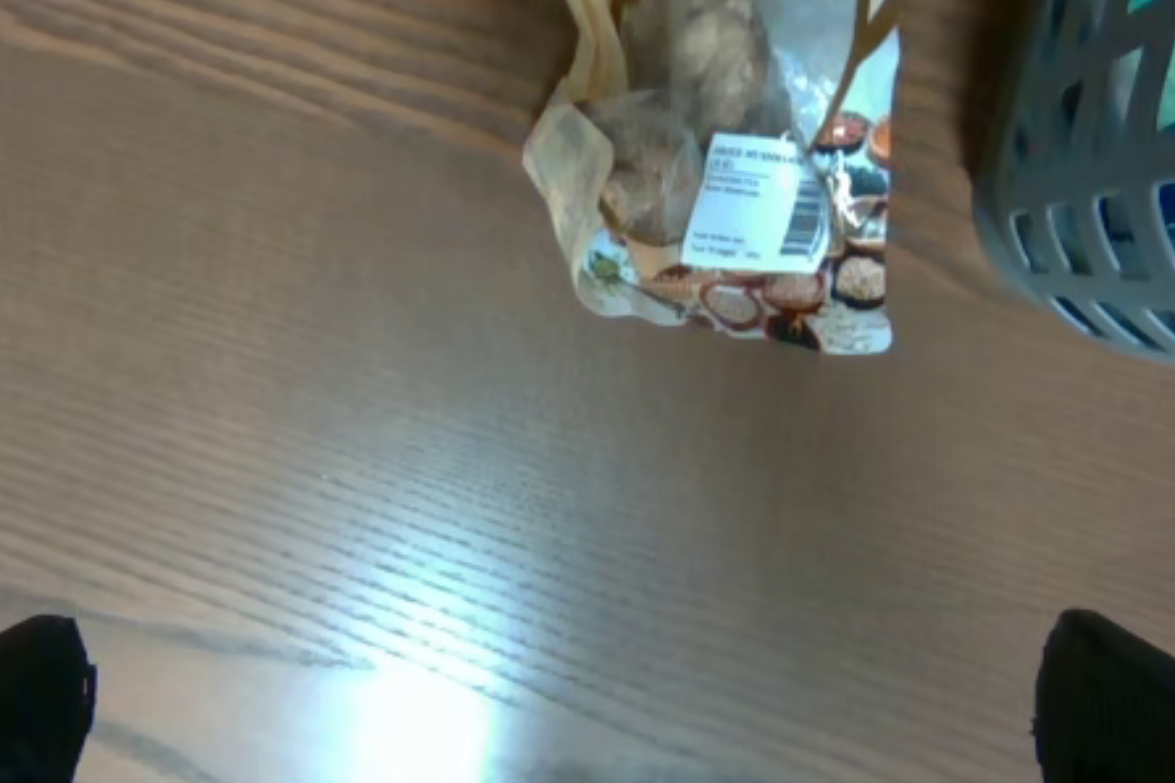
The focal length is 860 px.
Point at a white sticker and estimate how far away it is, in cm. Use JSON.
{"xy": [760, 208], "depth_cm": 25.9}
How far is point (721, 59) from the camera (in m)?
0.240
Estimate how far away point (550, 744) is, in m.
0.303
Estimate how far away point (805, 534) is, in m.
0.293
